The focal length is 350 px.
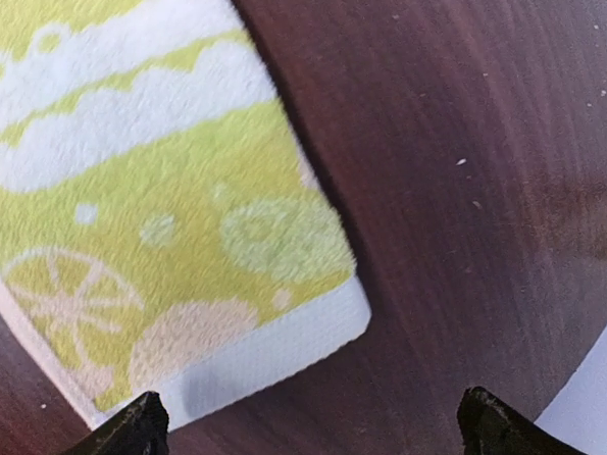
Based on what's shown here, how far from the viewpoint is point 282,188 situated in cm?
12.2

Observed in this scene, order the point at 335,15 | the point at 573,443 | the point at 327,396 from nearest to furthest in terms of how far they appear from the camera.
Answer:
the point at 335,15 < the point at 327,396 < the point at 573,443

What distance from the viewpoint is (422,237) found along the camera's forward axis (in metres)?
0.146

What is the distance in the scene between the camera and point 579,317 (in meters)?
0.215

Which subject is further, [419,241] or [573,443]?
[573,443]

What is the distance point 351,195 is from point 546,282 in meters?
0.158

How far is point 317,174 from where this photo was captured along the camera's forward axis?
4.99 inches

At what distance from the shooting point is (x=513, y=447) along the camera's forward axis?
0.059 meters

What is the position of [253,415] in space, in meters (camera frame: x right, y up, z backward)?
(-0.022, -0.082, -0.134)

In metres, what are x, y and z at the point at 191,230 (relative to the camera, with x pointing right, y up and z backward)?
(-0.038, -0.001, -0.114)

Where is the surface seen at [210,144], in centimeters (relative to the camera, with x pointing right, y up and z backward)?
(-3.1, 2.8, -11.2)

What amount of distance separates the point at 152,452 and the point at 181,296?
5.5cm

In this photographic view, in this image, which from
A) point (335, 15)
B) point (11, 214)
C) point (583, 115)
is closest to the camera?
point (11, 214)

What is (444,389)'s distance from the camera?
16.9 centimetres

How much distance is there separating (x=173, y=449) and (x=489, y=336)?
0.176 meters

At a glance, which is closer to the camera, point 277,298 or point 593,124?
point 277,298

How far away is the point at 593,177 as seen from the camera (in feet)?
0.633

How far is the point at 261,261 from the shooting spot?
12.4 cm

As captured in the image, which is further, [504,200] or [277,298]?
[504,200]

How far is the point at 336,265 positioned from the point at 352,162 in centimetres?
4.0

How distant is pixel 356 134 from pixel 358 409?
0.127 m

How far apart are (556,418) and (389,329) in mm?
275

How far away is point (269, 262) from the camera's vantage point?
0.125m
